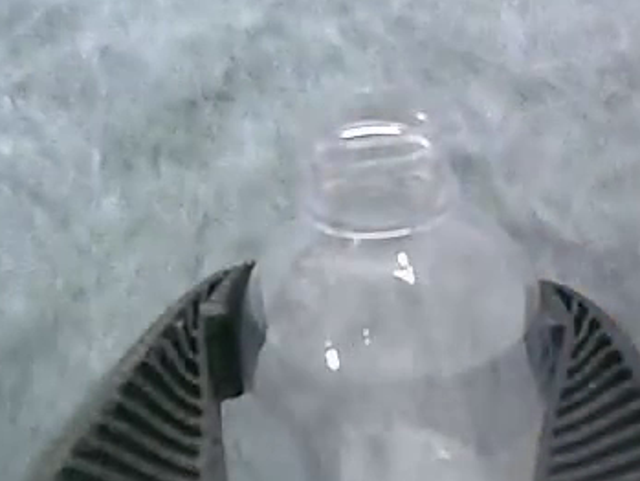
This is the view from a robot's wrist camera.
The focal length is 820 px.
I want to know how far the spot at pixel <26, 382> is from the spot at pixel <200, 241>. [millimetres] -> A string stretched from the spot at pixel <26, 382> to the spot at pixel <200, 241> would measure 50 mm.
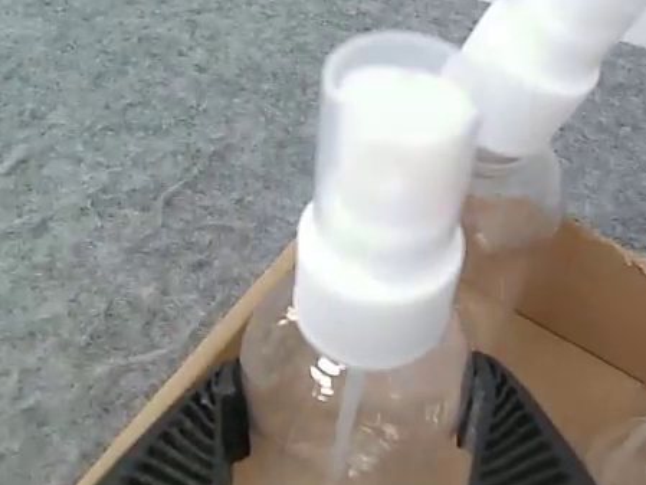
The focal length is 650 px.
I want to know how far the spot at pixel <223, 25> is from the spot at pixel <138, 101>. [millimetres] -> A string stretched from the spot at pixel <223, 25> to the spot at pixel <138, 101> would measure 61 mm.
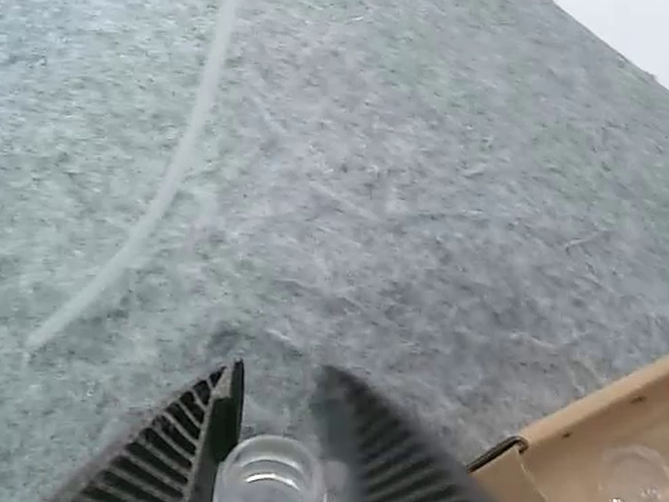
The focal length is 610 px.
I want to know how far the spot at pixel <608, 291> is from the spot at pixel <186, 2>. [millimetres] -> A string stretched from the spot at pixel <608, 291> to the spot at pixel <186, 2> would measure 274 mm.
